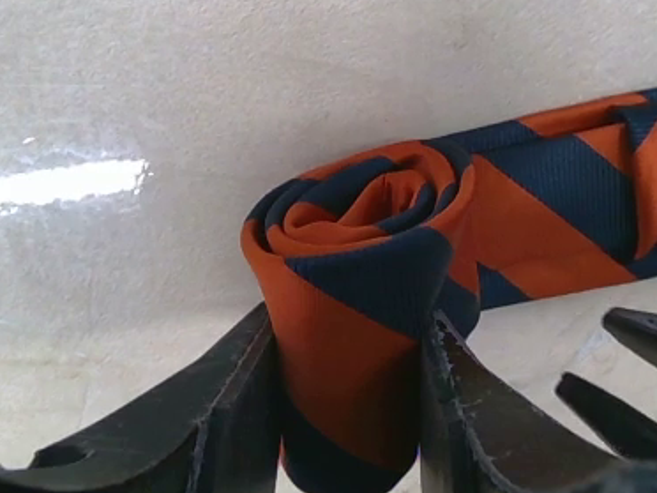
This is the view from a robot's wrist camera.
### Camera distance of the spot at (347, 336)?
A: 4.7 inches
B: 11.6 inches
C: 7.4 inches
A

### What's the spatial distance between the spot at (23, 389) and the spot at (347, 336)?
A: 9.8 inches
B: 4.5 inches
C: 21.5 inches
B

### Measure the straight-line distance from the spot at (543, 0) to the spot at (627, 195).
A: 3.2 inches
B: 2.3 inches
B

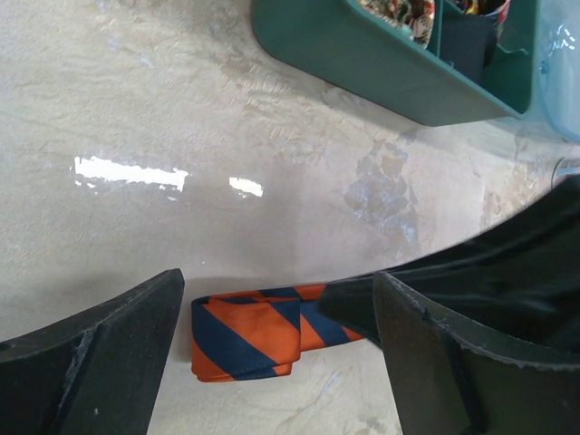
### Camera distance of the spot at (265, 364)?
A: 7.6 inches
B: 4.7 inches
A

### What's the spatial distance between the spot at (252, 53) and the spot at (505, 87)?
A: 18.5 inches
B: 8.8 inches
B

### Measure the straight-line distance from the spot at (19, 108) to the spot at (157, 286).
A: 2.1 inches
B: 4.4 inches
B

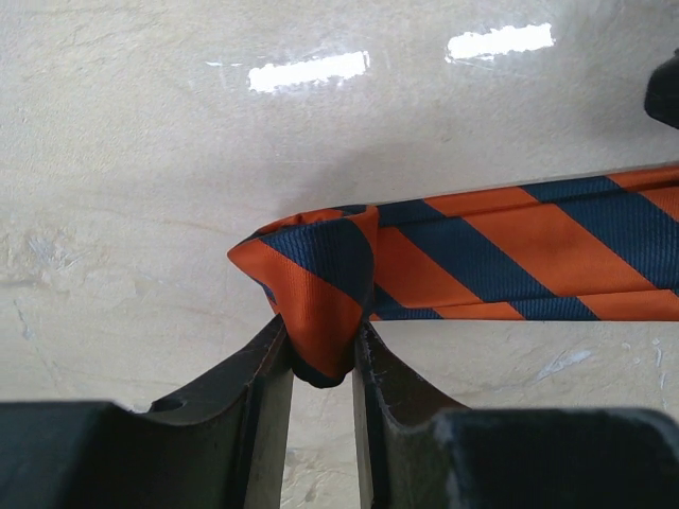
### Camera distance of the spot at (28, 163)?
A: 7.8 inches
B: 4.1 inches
A

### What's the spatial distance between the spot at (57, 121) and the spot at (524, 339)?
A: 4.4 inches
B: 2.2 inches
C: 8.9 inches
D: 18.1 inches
C

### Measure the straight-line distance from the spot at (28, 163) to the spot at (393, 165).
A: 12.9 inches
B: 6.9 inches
B

